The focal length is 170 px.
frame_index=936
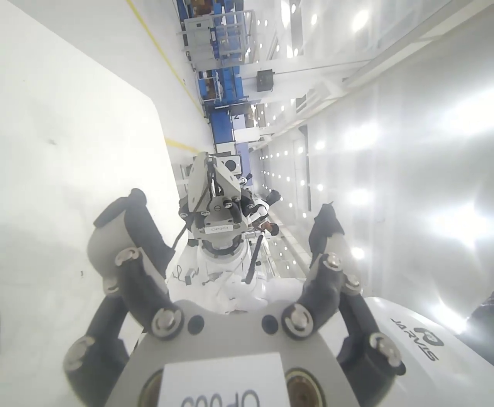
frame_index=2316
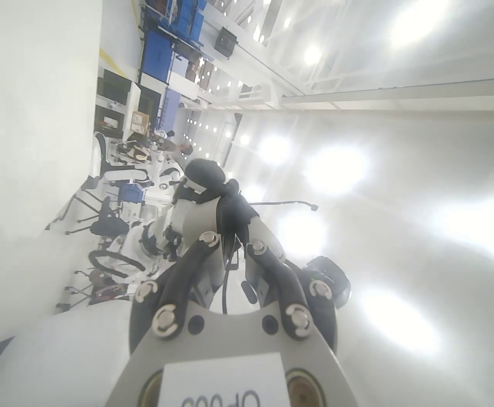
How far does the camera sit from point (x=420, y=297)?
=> 260.5 centimeters
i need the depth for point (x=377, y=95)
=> 304.9 centimeters
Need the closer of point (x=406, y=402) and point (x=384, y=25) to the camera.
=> point (x=406, y=402)
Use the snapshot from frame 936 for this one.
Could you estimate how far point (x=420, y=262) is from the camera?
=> 317.0 centimeters
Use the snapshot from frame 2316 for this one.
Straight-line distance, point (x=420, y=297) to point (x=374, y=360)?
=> 131.9 centimeters
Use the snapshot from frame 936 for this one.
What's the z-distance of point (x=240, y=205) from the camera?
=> 19.6 centimeters
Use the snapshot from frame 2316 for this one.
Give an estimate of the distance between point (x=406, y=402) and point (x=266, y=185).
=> 464.0 centimeters
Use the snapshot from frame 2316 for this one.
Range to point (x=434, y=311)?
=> 247.6 centimeters
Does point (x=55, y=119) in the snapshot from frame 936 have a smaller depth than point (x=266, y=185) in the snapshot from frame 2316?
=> yes
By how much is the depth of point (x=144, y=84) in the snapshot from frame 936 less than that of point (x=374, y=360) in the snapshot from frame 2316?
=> 88.7 centimeters
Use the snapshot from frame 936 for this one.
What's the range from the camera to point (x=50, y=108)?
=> 26.5 centimeters
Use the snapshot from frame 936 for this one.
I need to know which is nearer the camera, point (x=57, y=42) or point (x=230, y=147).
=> point (x=57, y=42)
